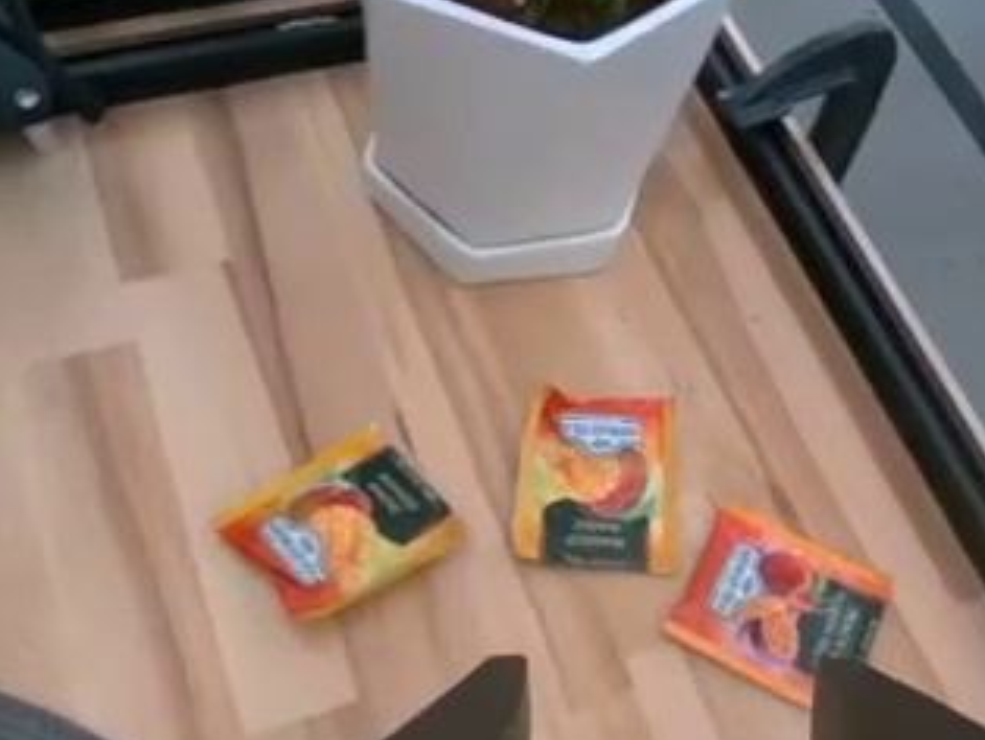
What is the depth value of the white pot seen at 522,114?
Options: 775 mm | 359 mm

359 mm

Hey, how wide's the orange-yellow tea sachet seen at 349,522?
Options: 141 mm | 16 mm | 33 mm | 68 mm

68 mm

